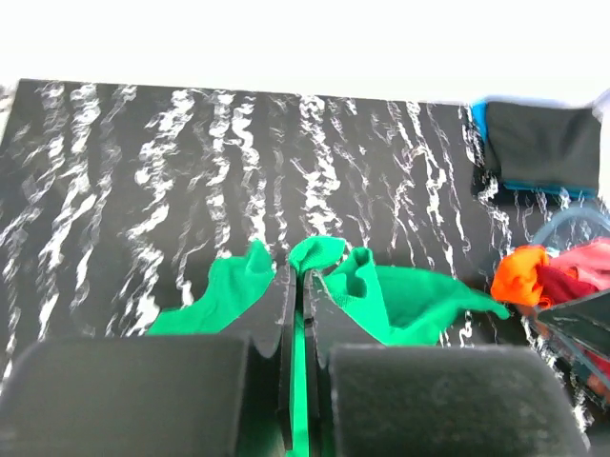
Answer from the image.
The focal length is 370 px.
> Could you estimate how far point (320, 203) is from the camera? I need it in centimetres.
62.7 cm.
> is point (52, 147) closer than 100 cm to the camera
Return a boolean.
True
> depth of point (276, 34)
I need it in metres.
0.596 m.
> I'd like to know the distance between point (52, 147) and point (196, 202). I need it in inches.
9.6 in.
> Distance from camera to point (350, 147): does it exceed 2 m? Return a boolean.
False
